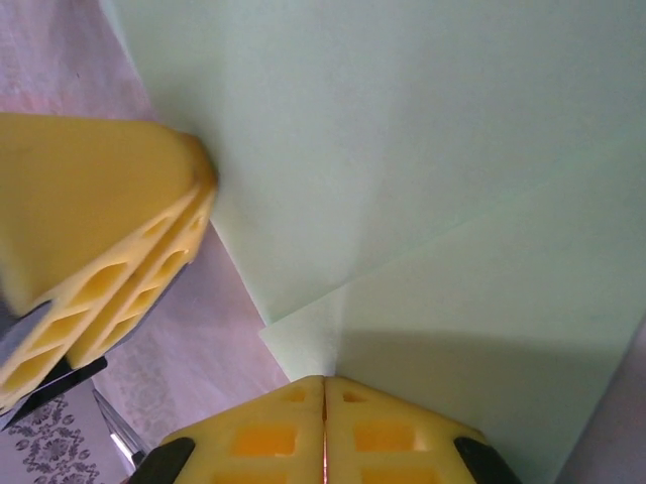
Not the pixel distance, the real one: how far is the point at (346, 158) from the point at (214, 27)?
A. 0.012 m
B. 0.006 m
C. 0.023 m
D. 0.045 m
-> D
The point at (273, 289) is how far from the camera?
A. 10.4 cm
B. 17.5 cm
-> A
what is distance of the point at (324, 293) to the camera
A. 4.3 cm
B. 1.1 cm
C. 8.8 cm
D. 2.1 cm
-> C
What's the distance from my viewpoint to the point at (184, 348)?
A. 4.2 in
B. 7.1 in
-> B
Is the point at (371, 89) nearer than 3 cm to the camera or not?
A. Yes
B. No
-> B
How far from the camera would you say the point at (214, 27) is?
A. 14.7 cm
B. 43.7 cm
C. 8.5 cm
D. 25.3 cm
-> C
